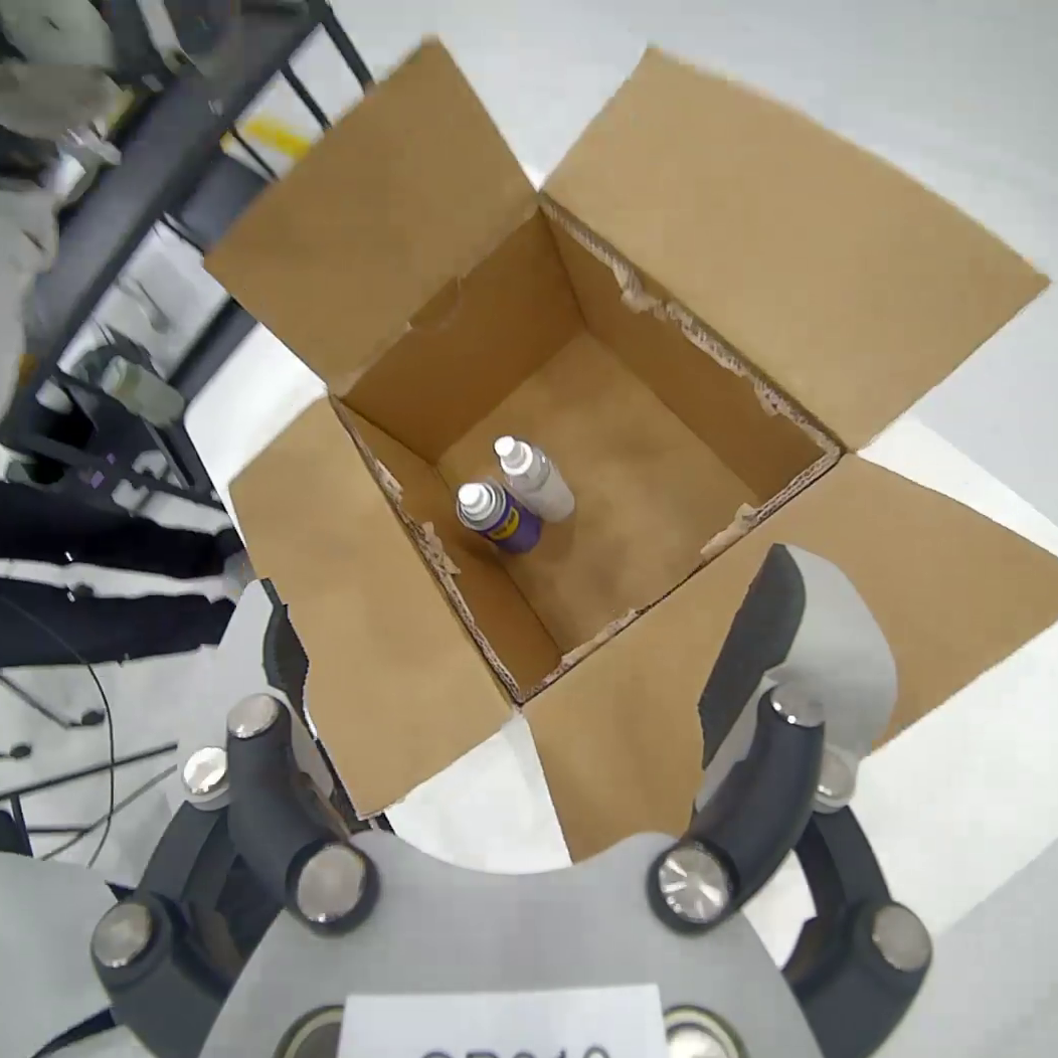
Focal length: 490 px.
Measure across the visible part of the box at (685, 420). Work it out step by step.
True span ≈ 50.5 cm
Endpoints: (231, 493), (939, 380)
Span in the image = √((939 - 231)² + (493 - 380)²) = 717 px
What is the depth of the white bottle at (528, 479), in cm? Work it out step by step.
True span ≈ 4.1 cm
Endpoints: (511, 492), (552, 463)
Span in the image = √((552 - 511)² + (492 - 463)²) = 50 px
Depth = focal length × true span / span in the image = 490 × 4.1 / 50 = 40.2 cm
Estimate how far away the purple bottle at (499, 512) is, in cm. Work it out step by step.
True span ≈ 4.1 cm
Endpoints: (484, 536), (511, 494)
Span in the image = √((511 - 484)² + (536 - 494)²) = 50 px
Depth = focal length × true span / span in the image = 490 × 4.1 / 50 = 40.2 cm
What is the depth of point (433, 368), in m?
0.446
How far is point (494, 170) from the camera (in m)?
0.363
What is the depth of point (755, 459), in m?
0.366
